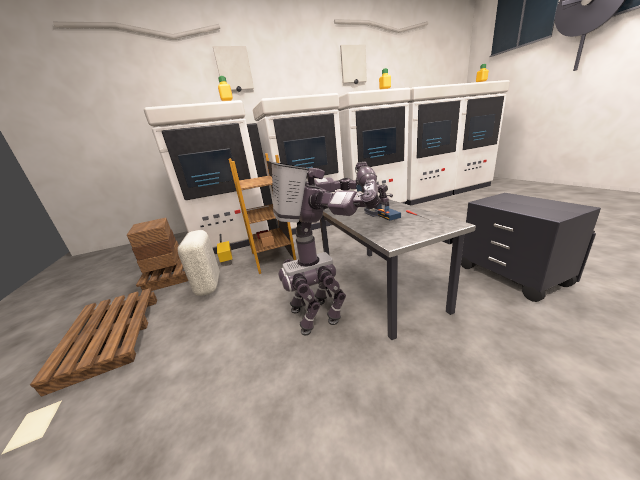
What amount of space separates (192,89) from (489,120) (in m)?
5.98

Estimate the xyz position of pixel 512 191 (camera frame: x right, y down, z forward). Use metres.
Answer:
(4.161, -1.048, 5.337)

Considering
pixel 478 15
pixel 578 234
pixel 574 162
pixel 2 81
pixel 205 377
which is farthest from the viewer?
pixel 478 15

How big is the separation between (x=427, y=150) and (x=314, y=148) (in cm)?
237.2

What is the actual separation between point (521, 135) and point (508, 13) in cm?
264.5

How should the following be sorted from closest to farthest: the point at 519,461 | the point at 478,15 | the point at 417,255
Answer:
the point at 519,461
the point at 417,255
the point at 478,15

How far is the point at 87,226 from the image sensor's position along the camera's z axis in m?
4.75

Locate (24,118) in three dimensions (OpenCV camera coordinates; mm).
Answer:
(-4775, -1963, 3990)

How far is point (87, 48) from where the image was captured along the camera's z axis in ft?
13.09

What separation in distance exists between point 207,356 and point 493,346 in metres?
2.28

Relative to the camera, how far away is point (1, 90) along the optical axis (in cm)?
380.6

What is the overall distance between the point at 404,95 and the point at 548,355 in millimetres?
4222

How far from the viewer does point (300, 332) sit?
2225 mm

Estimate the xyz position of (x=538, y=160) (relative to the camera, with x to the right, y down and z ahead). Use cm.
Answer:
(503.5, -183.2, 569.0)

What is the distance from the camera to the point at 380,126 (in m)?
4.33

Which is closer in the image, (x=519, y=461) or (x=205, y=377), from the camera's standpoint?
(x=519, y=461)

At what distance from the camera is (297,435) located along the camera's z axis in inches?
57.48

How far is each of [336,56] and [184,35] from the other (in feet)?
9.69

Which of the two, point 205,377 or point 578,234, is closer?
point 205,377

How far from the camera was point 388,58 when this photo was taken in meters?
5.79

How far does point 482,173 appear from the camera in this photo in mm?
5661

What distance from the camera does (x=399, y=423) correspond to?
1456 millimetres

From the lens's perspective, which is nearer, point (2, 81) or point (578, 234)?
point (578, 234)
